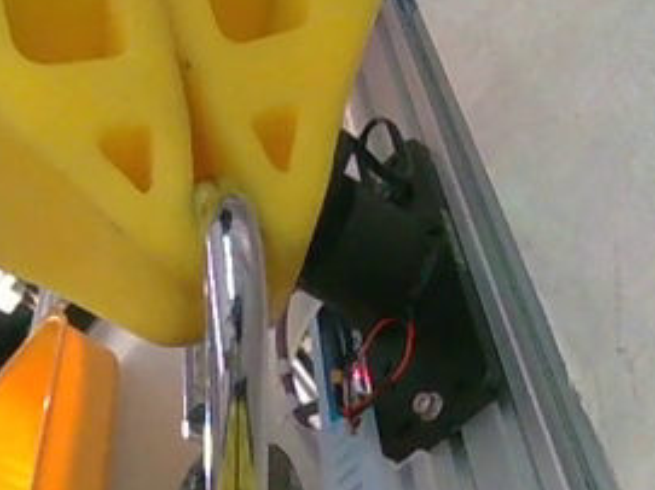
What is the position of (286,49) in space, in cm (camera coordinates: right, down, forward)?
(-0.4, -1.9, 9.2)

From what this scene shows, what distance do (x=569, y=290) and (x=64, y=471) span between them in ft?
1.282

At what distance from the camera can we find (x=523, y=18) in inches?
21.59

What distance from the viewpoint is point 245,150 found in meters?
0.088

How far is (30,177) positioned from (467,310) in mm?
378

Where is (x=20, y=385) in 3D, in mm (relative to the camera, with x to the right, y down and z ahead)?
(-263, 120, 790)

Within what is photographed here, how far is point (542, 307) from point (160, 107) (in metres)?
0.357

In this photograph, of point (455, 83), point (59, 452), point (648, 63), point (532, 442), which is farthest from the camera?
point (59, 452)

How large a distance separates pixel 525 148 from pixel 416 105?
0.119 m

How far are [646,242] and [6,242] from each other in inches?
13.44

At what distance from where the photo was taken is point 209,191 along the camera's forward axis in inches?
3.37

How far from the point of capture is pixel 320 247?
18.22 inches

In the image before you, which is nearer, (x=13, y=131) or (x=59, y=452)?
(x=13, y=131)

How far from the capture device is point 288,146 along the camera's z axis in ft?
0.298

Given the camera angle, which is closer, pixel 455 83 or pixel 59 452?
pixel 455 83

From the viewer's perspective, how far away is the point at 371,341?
1.606ft

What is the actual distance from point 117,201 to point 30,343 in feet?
2.449

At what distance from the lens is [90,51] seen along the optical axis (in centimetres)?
9.0

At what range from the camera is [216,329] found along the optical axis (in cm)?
8.0

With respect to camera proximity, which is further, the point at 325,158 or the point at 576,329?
the point at 576,329

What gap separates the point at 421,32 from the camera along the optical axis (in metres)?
0.644

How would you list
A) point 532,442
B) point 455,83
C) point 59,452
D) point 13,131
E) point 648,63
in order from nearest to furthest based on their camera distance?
point 13,131 → point 532,442 → point 648,63 → point 455,83 → point 59,452

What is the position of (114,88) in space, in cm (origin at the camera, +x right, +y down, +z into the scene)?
(-1.9, -1.4, 8.3)
